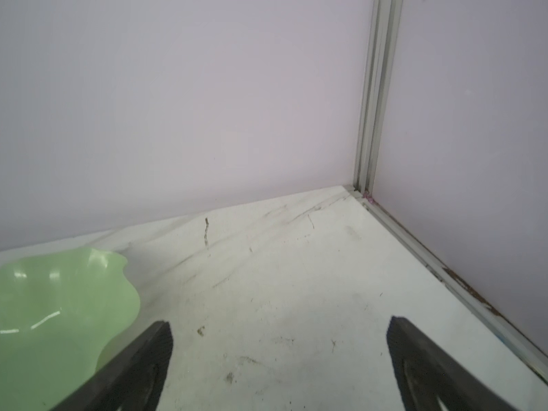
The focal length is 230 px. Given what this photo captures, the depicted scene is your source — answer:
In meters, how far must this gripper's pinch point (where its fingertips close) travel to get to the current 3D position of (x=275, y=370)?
0.150

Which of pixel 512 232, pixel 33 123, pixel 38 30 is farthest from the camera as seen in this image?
pixel 33 123

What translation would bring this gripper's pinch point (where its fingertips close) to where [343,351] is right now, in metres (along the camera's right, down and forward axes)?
(0.065, 0.082, 0.126)

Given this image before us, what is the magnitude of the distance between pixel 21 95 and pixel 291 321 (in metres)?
0.454

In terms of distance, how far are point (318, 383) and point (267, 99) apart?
0.374 metres

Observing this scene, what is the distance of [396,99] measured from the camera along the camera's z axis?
38.9cm

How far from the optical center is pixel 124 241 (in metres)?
0.373

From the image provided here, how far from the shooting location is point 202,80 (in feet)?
1.181

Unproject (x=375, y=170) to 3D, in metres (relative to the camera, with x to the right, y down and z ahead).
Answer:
(0.212, -0.070, 0.478)

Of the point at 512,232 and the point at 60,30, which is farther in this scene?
the point at 60,30

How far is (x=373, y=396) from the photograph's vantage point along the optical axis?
193 millimetres

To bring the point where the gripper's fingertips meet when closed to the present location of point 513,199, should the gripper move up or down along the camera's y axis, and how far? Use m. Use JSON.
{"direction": "up", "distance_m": 0.055}

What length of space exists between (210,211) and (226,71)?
226 mm

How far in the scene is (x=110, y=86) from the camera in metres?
0.336

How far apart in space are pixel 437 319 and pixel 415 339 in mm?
216

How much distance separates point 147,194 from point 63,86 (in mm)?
182

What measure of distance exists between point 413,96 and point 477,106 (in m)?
0.102

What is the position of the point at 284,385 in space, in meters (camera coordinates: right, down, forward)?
(0.009, 0.146, 0.204)

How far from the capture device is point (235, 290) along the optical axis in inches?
11.26

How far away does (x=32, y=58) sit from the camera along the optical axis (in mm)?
302

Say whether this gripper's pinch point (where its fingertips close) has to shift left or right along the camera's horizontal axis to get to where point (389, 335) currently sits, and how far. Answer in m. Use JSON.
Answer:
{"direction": "right", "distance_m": 0.047}

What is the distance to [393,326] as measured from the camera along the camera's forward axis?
91mm

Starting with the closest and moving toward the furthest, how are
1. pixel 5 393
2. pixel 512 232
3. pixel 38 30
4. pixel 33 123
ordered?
1. pixel 5 393
2. pixel 512 232
3. pixel 38 30
4. pixel 33 123

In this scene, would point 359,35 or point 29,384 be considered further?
point 359,35

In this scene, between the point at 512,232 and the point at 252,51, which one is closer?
the point at 512,232

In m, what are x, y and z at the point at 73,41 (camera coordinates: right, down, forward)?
(-0.266, -0.204, 0.303)

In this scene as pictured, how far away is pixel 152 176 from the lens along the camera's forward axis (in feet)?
1.349
